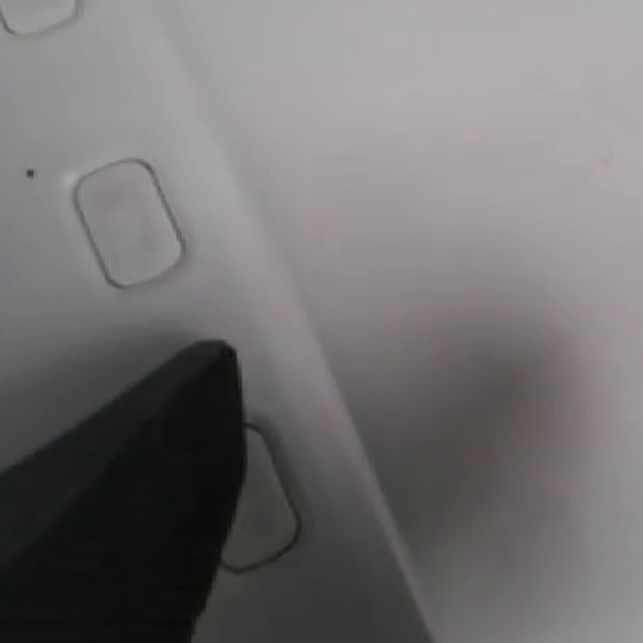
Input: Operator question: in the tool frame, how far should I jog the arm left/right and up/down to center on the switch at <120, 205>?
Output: left by 0.049 m / up by 0.027 m
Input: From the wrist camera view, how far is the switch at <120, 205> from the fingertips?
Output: 0.061 m
